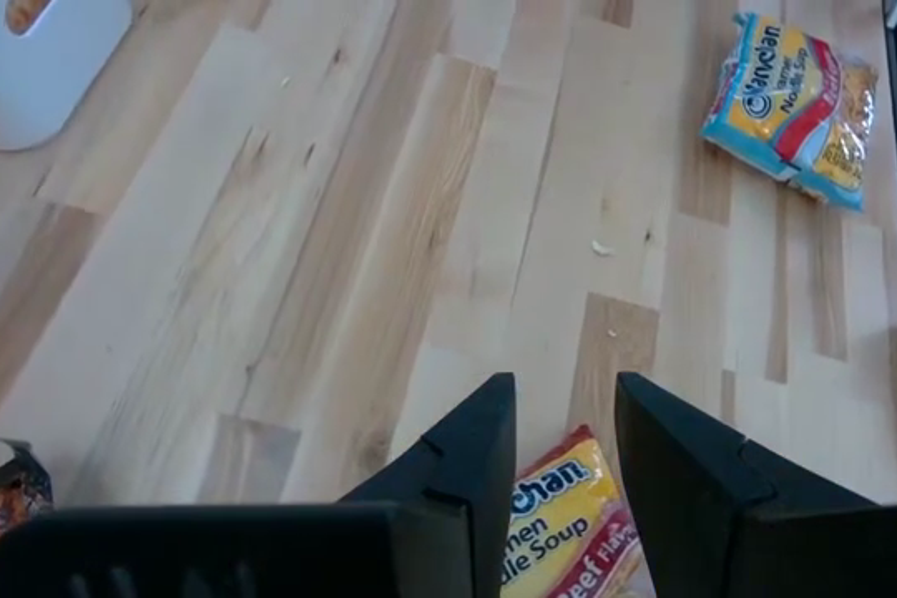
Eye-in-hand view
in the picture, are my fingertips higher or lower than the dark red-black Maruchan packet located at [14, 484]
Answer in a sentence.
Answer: In the picture, the fingertips appear higher than the dark red-black Maruchan packet located at [14, 484].
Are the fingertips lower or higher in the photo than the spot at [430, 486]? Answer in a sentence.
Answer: The fingertips are higher in the photo.
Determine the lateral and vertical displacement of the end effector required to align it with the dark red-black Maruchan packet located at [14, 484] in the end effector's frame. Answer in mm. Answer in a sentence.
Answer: It's 206 mm to the left and 82 mm down.
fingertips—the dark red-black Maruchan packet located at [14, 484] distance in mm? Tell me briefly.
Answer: Roughly 234 mm.
